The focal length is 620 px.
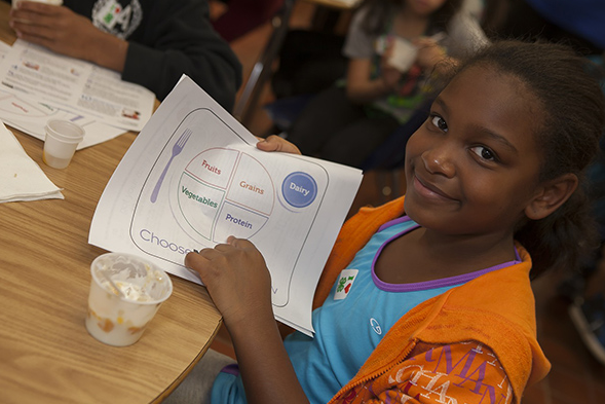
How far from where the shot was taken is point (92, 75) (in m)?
1.29

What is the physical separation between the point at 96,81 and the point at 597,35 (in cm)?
259

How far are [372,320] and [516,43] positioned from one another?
1.70 feet

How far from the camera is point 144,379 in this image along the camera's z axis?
674 millimetres

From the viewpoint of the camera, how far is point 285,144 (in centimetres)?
109

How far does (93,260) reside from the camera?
75 cm

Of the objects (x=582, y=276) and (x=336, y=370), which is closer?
(x=336, y=370)

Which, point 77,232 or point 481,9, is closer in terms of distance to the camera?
point 77,232

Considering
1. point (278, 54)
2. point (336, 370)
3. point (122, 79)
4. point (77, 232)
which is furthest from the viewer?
point (278, 54)

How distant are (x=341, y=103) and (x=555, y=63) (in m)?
1.60

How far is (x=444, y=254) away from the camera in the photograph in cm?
108

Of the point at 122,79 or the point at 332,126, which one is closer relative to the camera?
the point at 122,79

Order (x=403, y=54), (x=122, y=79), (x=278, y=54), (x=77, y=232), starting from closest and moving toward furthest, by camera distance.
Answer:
(x=77, y=232) → (x=122, y=79) → (x=403, y=54) → (x=278, y=54)

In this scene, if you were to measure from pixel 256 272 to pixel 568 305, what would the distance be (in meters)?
2.72

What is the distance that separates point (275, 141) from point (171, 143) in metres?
0.22

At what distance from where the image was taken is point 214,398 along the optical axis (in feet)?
3.46

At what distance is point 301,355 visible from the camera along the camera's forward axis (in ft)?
3.52

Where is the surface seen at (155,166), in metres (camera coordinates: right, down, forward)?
(-0.20, -0.05, 0.87)

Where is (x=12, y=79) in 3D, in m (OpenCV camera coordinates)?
(-0.53, -0.22, 1.14)

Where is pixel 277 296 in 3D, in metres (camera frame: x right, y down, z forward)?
(-0.04, 0.15, 0.96)

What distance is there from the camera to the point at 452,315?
0.87 metres

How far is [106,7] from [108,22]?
35 millimetres

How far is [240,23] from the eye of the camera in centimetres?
357
